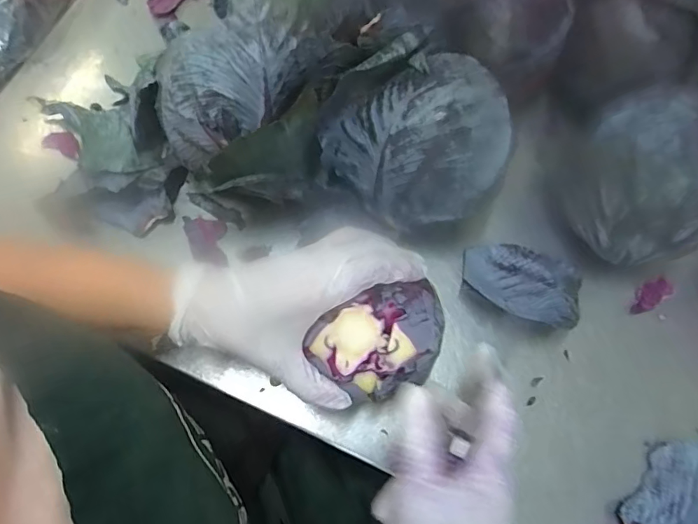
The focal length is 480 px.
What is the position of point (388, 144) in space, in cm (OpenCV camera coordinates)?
(3.0, -9.2, 38.1)

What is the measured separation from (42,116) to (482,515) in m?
0.55

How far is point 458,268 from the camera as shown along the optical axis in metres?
0.46

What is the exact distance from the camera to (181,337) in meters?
0.31

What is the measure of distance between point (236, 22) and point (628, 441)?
0.45 metres

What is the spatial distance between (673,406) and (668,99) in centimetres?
25.0

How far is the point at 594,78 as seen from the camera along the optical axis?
48.0 centimetres

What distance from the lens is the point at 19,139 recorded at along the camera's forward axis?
19.55 inches

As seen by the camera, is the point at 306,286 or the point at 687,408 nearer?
the point at 306,286

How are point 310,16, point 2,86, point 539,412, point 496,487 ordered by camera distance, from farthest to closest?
point 2,86
point 539,412
point 310,16
point 496,487

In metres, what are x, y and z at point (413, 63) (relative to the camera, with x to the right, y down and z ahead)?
(0.050, -0.157, 0.389)

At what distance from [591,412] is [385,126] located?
0.947 feet

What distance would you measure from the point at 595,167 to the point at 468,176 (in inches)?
4.46

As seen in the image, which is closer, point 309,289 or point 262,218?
point 309,289

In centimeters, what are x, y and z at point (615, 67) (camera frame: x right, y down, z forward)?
(24.4, -17.9, 47.0)

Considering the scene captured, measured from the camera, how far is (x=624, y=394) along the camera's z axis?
42.6 cm

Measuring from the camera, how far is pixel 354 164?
414 millimetres

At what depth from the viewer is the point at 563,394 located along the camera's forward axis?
0.42 meters

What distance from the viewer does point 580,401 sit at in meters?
0.42

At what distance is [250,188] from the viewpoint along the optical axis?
39.6 centimetres

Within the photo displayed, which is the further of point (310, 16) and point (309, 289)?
point (310, 16)

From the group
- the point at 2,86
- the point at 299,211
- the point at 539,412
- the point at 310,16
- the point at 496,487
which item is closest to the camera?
the point at 496,487
